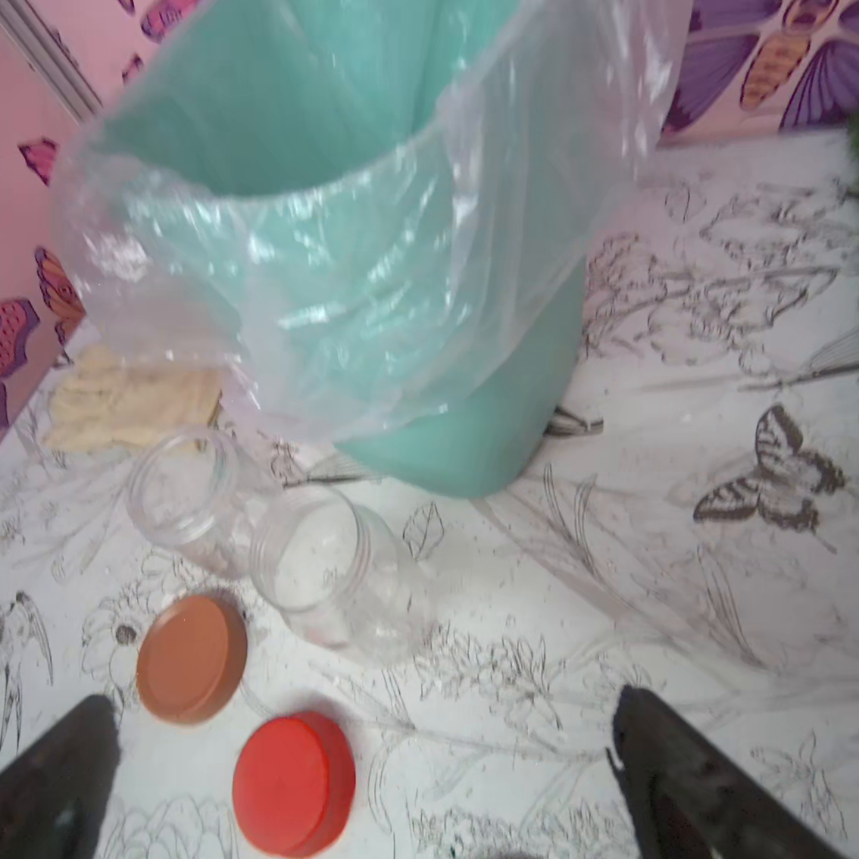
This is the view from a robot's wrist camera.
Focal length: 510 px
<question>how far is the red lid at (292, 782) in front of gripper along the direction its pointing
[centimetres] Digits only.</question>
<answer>11.7</answer>
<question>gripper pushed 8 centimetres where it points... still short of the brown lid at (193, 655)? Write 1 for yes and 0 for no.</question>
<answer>1</answer>
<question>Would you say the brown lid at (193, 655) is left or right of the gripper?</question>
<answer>left</answer>
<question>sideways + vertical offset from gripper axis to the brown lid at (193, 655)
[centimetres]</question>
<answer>left by 12.5; down by 21.1</answer>
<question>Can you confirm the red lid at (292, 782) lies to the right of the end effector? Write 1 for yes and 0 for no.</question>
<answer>0</answer>
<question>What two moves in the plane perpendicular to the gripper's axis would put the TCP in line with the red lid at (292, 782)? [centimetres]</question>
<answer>left by 4.3; down by 21.2</answer>
